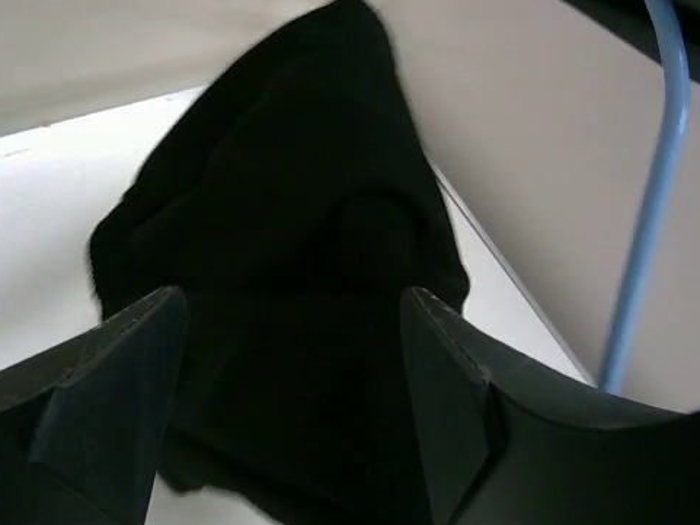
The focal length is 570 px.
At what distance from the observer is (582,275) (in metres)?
0.70

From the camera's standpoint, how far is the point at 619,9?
0.11 m

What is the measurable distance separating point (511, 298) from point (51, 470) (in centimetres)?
67.4

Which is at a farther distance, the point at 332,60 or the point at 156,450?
the point at 332,60

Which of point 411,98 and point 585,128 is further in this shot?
point 411,98

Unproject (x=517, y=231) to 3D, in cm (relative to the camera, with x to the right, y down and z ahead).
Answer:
(21.5, -4.0, 74.4)

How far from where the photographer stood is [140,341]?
0.11m

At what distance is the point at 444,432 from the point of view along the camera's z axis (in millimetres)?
108

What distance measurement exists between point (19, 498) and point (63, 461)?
0.01 m

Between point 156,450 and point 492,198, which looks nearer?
point 156,450

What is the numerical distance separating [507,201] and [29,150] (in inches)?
21.66

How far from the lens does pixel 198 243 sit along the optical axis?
260 millimetres

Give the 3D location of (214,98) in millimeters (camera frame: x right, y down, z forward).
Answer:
(-72, -87, 295)

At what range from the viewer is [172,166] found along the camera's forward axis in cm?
29.8

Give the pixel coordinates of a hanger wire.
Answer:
[652,215]

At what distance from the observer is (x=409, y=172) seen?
0.763 feet

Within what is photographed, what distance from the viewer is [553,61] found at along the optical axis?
618mm

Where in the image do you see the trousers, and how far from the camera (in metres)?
(291, 186), 0.244 metres

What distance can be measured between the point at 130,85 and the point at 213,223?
0.41m
